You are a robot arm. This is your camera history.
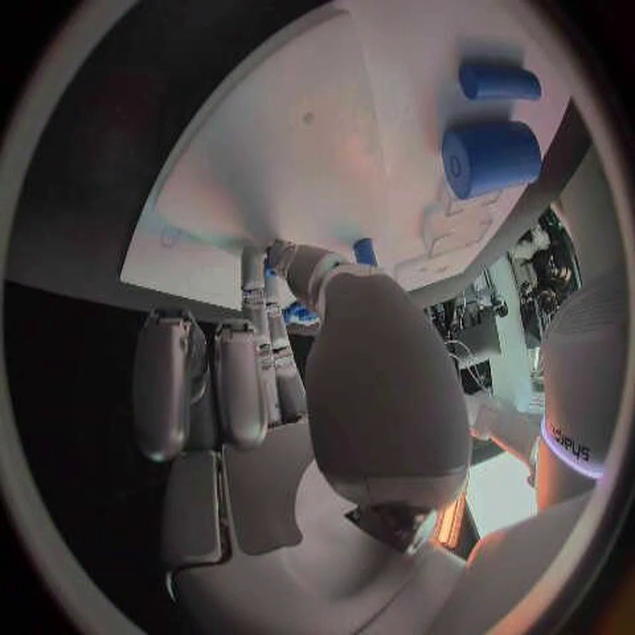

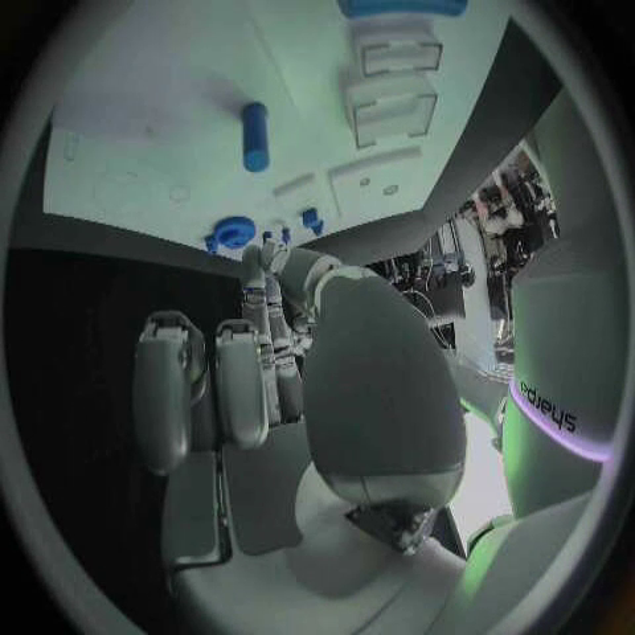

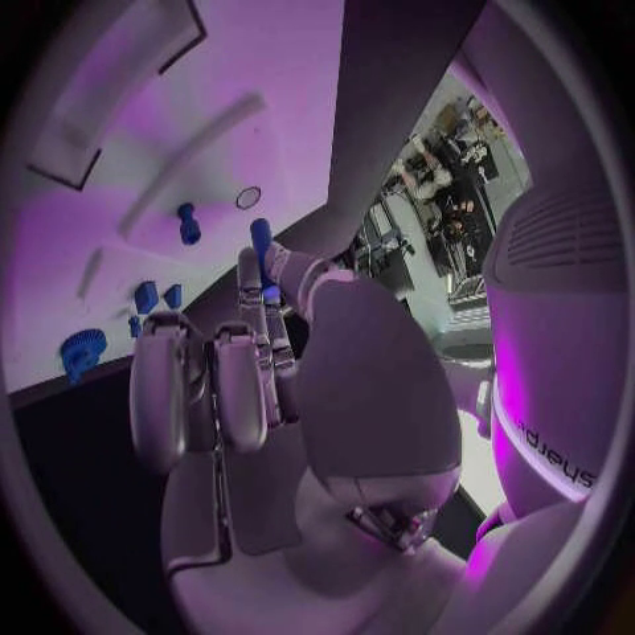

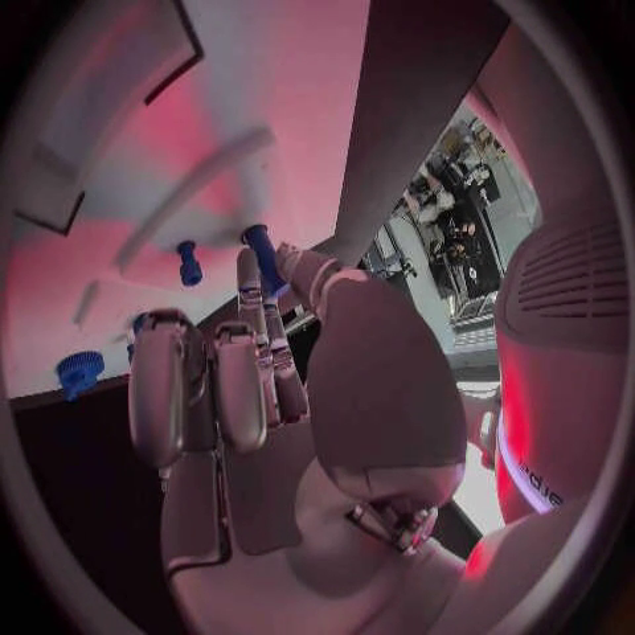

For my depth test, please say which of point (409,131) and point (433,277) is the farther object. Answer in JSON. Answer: {"estimate": "point (433,277)"}
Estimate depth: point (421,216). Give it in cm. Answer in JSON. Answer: {"estimate_cm": 211.1}
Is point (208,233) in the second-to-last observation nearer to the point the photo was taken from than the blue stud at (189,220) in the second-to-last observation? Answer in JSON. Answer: {"estimate": false}
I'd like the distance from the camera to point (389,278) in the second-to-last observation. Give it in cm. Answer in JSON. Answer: {"estimate_cm": 141.4}
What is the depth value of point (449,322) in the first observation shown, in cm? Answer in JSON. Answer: {"estimate_cm": 76.6}
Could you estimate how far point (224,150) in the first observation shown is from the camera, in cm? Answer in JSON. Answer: {"estimate_cm": 6.3}
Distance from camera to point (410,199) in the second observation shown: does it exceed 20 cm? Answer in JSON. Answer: {"estimate": true}
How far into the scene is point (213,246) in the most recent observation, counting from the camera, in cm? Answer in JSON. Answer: {"estimate_cm": 11.2}
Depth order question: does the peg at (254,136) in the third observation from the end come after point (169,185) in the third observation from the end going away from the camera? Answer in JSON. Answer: {"estimate": false}
